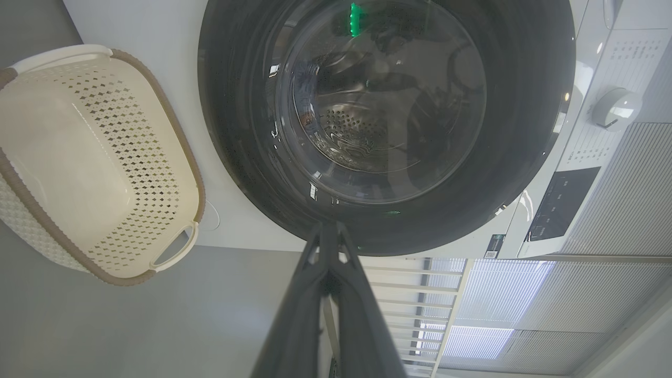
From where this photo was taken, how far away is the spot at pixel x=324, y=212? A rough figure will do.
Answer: around 430 millimeters
